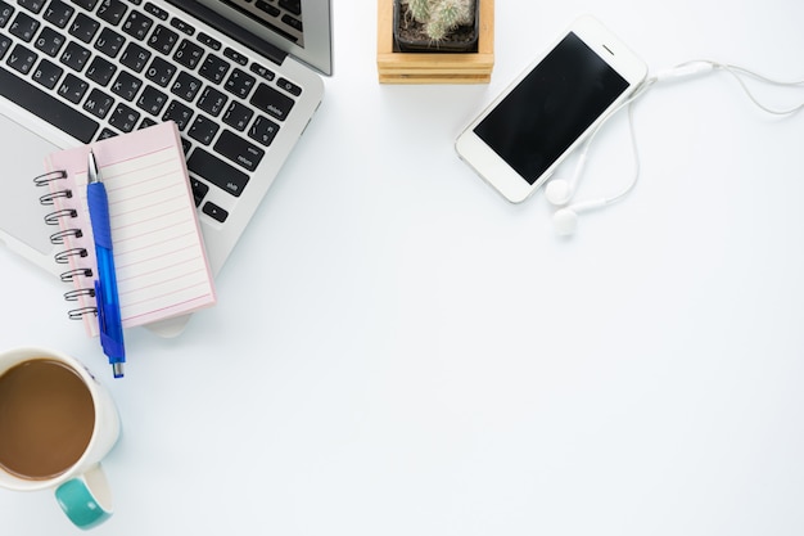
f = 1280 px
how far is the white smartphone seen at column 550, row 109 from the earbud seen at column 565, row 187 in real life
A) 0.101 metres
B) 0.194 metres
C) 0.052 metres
C) 0.052 metres
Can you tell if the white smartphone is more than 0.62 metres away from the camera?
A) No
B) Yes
B) Yes
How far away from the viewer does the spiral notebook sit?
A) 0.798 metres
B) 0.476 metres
A) 0.798 metres
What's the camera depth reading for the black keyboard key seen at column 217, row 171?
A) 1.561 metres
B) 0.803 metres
B) 0.803 metres
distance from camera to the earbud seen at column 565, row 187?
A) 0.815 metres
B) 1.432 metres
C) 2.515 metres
A) 0.815 metres
